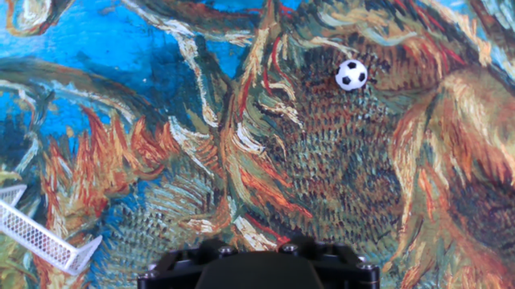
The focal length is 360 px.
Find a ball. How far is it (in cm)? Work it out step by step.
Location: (352, 73)
Edge pixels: (335, 79), (366, 70)
Span in pixels = √((366 − 335)² + (79 − 70)²) = 32 px
Actual span ≈ 3.6 cm
Depth = focal length × actual span ÷ span in pixels = 360 × 3.6 ÷ 32 = 40.5 cm
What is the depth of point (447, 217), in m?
0.46
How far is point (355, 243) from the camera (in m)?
0.46
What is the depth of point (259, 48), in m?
0.45
